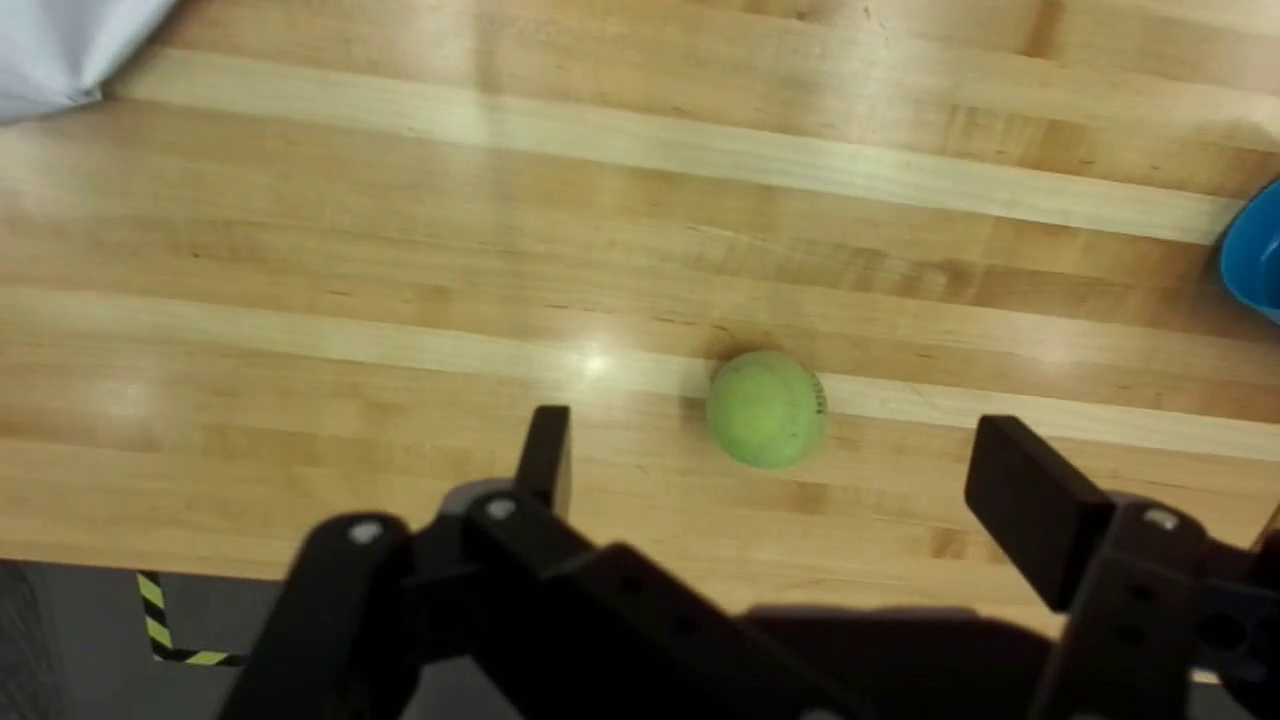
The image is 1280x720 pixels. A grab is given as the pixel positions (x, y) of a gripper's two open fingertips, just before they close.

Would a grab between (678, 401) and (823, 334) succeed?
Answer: No

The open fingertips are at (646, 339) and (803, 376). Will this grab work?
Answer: No

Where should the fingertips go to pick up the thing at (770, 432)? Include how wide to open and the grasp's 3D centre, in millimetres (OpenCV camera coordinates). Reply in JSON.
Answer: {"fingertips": [[690, 429], [837, 374]], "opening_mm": 86, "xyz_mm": [67, 23, 405]}

